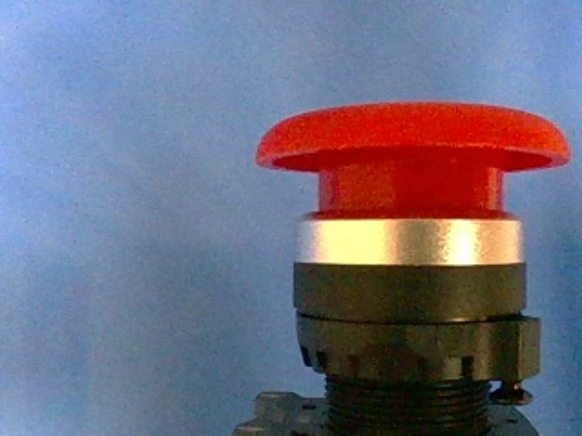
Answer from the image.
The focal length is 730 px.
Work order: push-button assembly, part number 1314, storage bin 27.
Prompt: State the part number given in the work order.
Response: Part number 1314

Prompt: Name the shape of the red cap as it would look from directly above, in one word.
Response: Circle

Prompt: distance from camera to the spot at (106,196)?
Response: 6.2 inches.

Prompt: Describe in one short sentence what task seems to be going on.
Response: The camera seems to be viewing a mushroom-style push button, perhaps to inspect or press it, but the task isn't clear.

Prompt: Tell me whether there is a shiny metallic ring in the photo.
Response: Yes, there is a shiny metallic ring.

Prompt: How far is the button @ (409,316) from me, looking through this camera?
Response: 3.1 inches.

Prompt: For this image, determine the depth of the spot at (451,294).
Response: 3.1 inches.

